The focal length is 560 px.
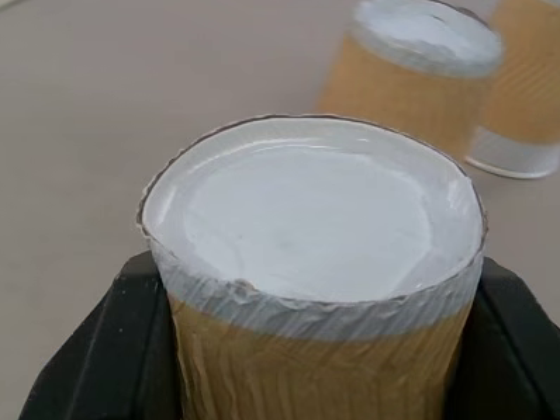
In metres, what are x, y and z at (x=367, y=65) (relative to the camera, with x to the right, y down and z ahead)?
(0.028, -0.046, 0.178)

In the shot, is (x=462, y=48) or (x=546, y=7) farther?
(x=546, y=7)

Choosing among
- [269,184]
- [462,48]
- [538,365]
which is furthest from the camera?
[462,48]

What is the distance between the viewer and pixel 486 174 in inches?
10.69

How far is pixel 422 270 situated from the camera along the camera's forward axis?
0.233ft

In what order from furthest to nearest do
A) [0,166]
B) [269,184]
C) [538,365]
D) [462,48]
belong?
[0,166] > [462,48] > [269,184] > [538,365]

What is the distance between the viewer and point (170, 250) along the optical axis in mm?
72

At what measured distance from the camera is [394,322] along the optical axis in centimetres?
6.5

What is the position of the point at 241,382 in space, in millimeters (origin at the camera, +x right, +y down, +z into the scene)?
(-5, 22, 69)

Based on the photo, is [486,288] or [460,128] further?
[460,128]

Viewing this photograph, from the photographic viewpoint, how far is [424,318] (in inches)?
2.64

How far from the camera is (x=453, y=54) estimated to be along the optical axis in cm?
17.1

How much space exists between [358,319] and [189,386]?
1.07 inches

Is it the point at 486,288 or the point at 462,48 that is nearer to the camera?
the point at 486,288

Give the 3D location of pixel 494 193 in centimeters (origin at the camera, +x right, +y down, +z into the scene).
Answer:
(10.0, -0.8, 26.2)

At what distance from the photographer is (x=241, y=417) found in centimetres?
7.2

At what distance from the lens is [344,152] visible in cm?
9.7

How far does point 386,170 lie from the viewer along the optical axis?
0.093m

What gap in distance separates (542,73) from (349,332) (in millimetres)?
227

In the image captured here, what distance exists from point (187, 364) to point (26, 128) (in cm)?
19.1

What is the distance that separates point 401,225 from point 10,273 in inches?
5.57

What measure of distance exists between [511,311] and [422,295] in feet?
0.052

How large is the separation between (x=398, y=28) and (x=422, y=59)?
14 millimetres
